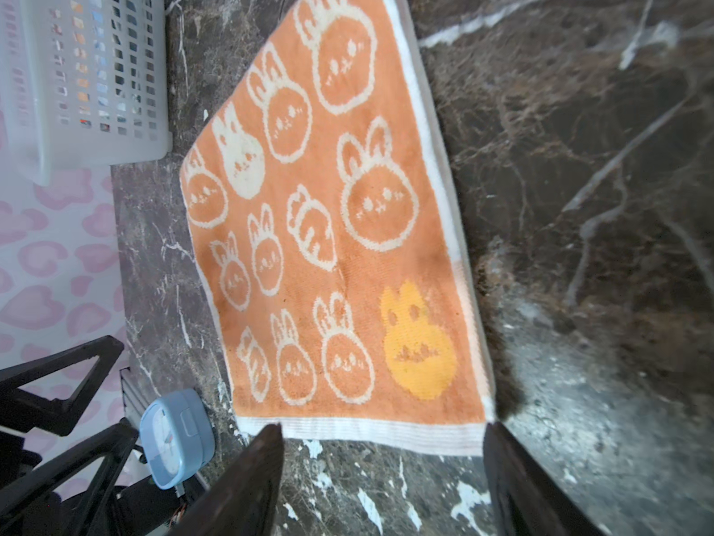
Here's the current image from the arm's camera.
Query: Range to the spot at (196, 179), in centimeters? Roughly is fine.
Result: 30
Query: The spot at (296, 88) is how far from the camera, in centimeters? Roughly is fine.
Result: 19
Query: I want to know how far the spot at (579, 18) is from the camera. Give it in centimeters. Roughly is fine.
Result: 10
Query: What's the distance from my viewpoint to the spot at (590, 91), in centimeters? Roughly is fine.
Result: 10
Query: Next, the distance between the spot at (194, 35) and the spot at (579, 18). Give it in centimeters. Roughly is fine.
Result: 33
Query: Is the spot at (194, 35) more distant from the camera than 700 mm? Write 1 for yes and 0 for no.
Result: 0
